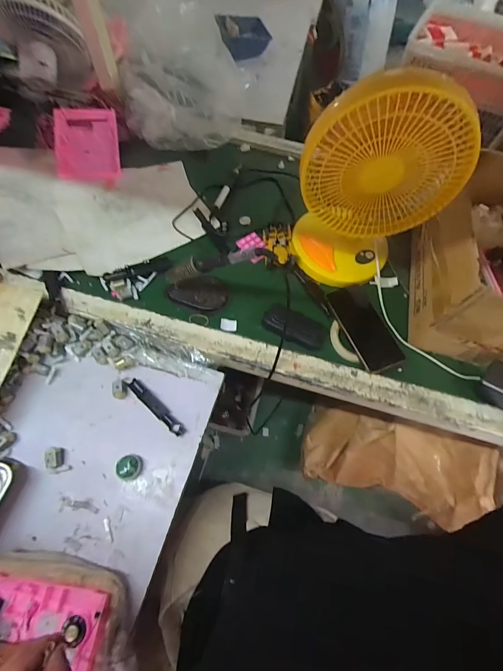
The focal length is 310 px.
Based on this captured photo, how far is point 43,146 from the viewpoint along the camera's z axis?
71.1 cm

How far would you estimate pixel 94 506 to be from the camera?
0.436 meters

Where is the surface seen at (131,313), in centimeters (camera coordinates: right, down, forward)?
(-21.0, -3.8, 54.5)

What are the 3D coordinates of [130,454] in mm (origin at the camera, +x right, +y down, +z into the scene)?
(-181, 177, 465)

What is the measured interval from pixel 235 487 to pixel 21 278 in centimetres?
53.5

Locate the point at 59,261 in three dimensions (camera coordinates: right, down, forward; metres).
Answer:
(-0.353, -0.135, 0.572)

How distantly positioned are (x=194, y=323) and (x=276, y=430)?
2.418 ft

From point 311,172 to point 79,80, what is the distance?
783mm

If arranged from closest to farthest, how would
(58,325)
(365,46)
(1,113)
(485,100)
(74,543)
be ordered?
(74,543)
(58,325)
(1,113)
(365,46)
(485,100)

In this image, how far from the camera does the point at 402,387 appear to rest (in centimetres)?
51.7

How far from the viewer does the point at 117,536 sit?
42.4 cm

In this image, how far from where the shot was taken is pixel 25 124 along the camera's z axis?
2.578 ft

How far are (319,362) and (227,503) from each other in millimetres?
291

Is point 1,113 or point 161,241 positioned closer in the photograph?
point 161,241

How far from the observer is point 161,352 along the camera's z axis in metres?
0.531

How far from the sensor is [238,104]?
76.4cm

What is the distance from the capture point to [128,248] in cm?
61.5

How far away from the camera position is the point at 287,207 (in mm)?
703

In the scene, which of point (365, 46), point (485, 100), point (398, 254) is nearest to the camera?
point (398, 254)

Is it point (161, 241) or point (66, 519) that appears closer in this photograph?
point (66, 519)

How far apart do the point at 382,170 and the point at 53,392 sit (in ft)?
1.935

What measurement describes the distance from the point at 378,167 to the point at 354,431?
2.441 ft

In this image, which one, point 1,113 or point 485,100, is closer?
point 1,113
